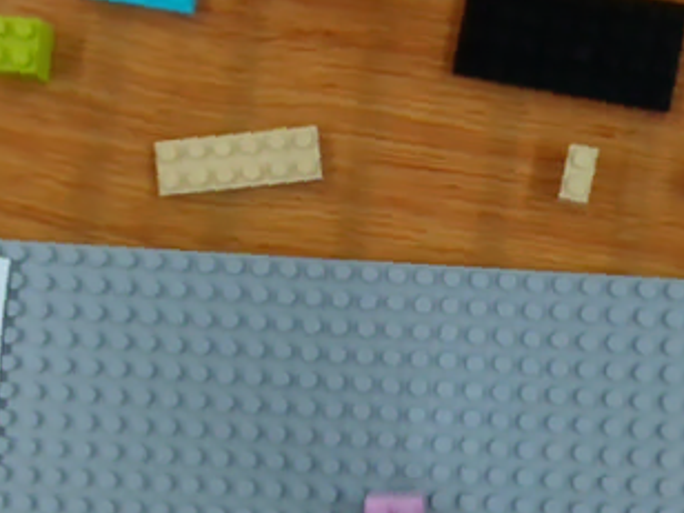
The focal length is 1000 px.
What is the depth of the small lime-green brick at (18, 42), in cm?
28.6
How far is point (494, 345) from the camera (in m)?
0.290
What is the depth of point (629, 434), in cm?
28.6
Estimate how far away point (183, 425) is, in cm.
29.3
